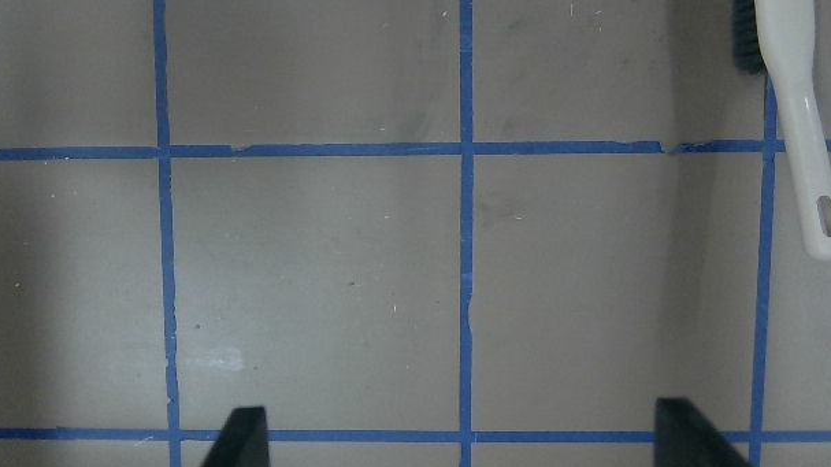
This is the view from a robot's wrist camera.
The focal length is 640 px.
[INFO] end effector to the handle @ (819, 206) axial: 0.265 m.
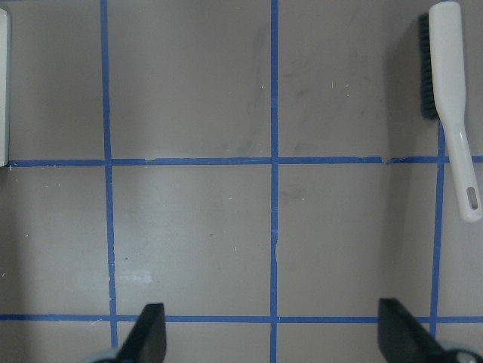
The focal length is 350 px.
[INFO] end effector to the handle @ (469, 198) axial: 0.265 m.
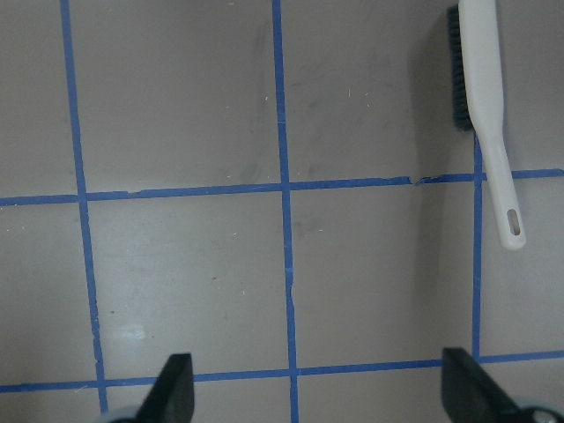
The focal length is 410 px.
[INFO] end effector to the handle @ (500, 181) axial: 0.280 m.
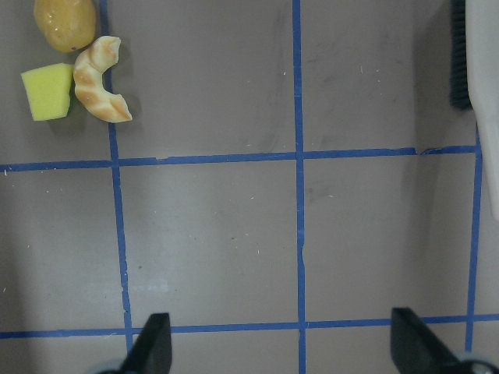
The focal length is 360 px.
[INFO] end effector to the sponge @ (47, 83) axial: 0.297 m.
